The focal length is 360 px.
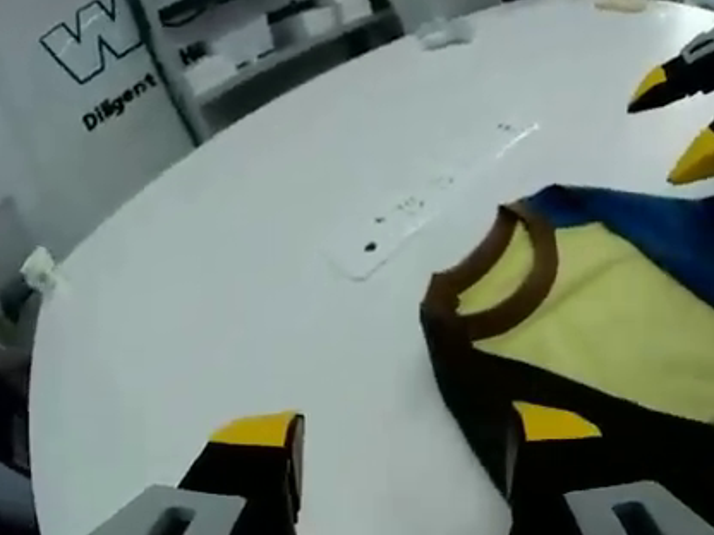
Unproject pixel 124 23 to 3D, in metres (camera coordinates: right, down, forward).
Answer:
(-1.474, -1.419, 1.493)

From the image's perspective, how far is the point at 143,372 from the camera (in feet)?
0.976

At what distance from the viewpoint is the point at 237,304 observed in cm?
31.9

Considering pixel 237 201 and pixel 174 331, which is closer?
pixel 174 331

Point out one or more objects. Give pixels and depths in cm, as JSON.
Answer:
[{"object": "garment", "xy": [649, 333], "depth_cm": 16.9}]

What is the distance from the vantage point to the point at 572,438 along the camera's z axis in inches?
2.87

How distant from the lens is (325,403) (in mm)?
225

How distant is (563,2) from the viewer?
942 millimetres

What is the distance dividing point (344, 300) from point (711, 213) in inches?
12.72

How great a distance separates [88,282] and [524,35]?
1.023m

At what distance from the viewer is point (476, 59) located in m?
0.598

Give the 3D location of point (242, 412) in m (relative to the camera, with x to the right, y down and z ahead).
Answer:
(-0.084, 0.104, 0.239)

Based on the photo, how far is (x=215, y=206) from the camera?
0.475 m

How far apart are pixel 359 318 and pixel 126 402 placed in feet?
0.795

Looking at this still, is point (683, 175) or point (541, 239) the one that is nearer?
point (683, 175)

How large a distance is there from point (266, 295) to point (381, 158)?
212 millimetres

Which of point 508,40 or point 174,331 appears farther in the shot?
point 508,40

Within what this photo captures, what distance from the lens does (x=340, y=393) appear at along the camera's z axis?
22.7 centimetres
